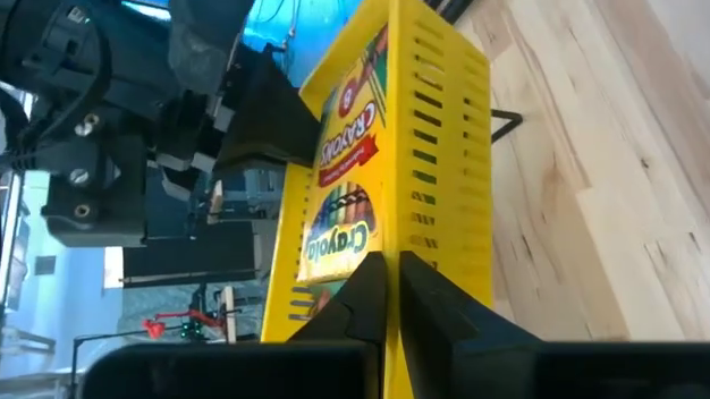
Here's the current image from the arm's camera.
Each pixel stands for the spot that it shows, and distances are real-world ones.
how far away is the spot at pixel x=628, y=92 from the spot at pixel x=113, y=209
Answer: 17.2 in.
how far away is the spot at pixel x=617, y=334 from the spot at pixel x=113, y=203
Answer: 17.4 in.
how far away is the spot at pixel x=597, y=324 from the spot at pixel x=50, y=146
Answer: 18.6 in.
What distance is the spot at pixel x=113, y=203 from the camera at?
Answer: 6.2 in.
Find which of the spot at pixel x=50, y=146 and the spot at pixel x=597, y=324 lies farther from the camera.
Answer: The spot at pixel x=597, y=324.
